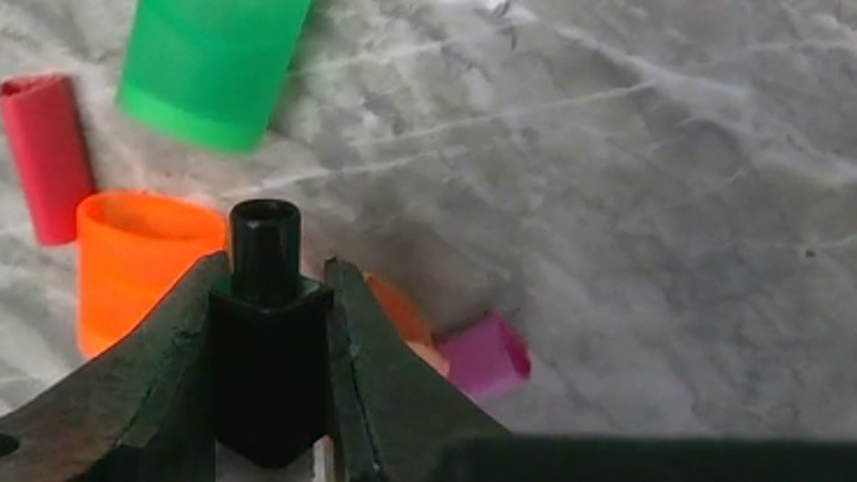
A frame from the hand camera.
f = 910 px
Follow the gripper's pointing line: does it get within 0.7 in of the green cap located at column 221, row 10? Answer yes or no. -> no
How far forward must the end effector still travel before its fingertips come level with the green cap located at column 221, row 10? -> 1.0 in forward.
